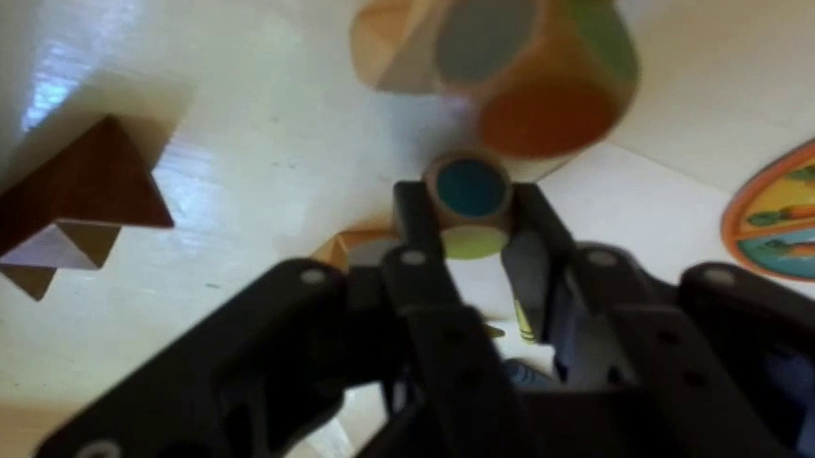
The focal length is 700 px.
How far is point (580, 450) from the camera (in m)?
0.084
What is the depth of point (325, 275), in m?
0.119
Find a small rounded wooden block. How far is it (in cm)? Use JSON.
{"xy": [469, 185], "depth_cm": 15.8}
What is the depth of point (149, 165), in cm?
17.3
